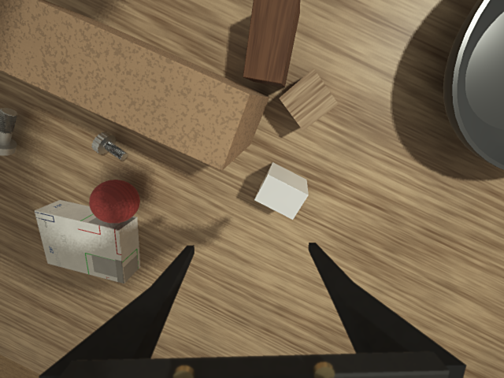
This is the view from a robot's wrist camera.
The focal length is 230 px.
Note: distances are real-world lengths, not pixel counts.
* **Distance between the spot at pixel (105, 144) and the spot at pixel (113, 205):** 7.7 centimetres
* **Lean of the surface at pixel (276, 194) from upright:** 90°
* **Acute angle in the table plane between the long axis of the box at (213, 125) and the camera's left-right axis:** 22°
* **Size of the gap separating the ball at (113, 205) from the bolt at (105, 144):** 2.6 centimetres
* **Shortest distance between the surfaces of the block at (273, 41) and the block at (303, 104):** 0.7 centimetres
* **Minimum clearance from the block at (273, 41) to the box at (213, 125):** 0.7 centimetres
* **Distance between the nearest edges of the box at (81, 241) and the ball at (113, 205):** 0.8 centimetres
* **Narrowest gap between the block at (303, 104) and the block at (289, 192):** 5.0 centimetres
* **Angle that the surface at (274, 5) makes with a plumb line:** 90°
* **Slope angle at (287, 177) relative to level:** 90°
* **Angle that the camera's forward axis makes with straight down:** 23°
